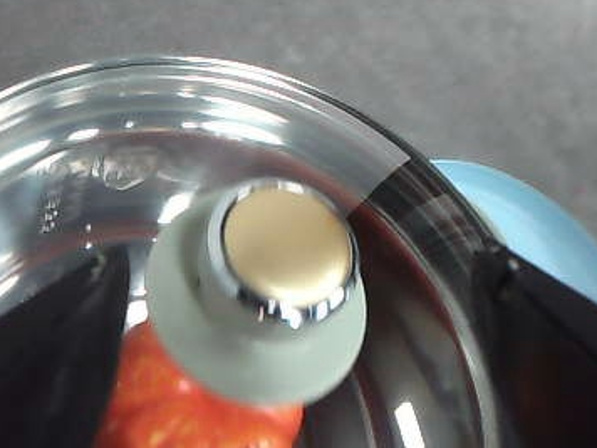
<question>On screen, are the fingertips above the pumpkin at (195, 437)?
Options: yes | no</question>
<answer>yes</answer>
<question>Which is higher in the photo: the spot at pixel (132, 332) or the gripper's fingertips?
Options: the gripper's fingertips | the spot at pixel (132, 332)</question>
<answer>the gripper's fingertips</answer>
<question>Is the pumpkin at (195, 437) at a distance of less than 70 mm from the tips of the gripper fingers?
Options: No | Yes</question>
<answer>No</answer>
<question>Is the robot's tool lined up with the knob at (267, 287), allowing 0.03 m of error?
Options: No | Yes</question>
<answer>No</answer>
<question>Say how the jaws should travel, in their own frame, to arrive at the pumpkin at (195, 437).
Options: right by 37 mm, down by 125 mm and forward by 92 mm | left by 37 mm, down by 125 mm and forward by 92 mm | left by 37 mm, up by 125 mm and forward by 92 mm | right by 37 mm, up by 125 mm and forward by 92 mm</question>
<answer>left by 37 mm, down by 125 mm and forward by 92 mm</answer>
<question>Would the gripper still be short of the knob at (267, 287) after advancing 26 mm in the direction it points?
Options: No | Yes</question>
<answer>Yes</answer>
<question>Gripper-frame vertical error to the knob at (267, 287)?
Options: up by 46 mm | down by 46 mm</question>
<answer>down by 46 mm</answer>
